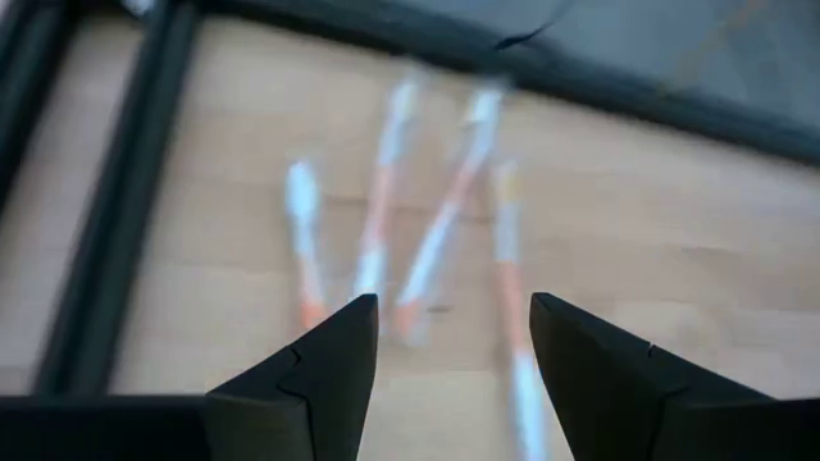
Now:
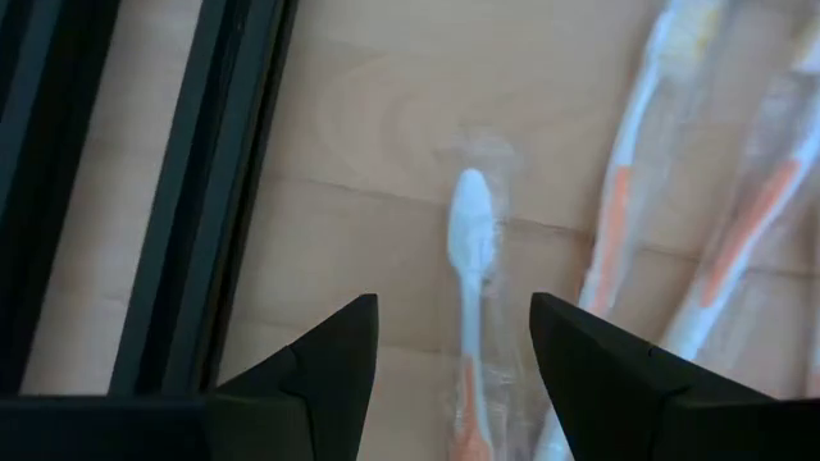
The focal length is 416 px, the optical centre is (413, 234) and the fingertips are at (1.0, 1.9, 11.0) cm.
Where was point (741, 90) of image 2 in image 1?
[436, 132]
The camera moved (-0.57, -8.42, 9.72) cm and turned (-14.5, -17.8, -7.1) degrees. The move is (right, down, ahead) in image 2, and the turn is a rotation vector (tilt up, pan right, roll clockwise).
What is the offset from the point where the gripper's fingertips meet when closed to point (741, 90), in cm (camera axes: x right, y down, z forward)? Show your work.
In image 1: (436, 132)
Lens distortion: small
Without the rotation = (436, 132) rotated by (14.5, 17.8, 7.1) degrees = (606, 9)
Shift in x = 606 - 741 = -135 px
Pixels from centre = 606 - 413 = 193 px
Depth = (focal length * move right - pixels from centre * move ahead) / shift = (416 * (-0.57) - 193 * 9.72) / (-135) = (-237.12 - 1875.96) / (-135) = -2113.08 / (-135) = 15.7 cm
Right of the camera = (x - centre x) * depth / focal length = (741 - 413) * 15.7 / 416 = 12.4 cm
Down from the camera = (y - centre y) * depth / focal length = (90 - 234) * 15.7 / 416 = -5.4 cm
From the fingertips = (right, down, depth) - fingertips = (12.4, -5.4, 15.7) - (1.0, 1.9, 11.0) = (11.4, -7.3, 4.7) cm
Between the fingers? no
